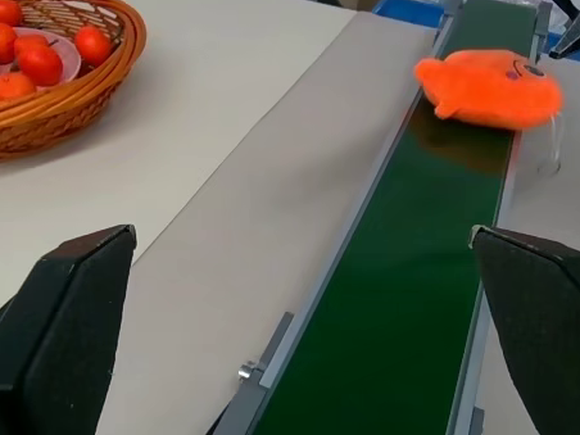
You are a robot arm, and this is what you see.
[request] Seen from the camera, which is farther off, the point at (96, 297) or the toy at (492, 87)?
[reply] the toy at (492, 87)
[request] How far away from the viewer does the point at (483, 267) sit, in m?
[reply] about 0.104 metres
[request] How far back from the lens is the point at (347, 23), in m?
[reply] about 0.649 metres
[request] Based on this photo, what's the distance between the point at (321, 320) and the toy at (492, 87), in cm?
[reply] about 22.1 centimetres
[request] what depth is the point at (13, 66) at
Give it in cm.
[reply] about 45.8 centimetres
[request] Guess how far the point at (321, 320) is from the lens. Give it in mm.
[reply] about 249 millimetres
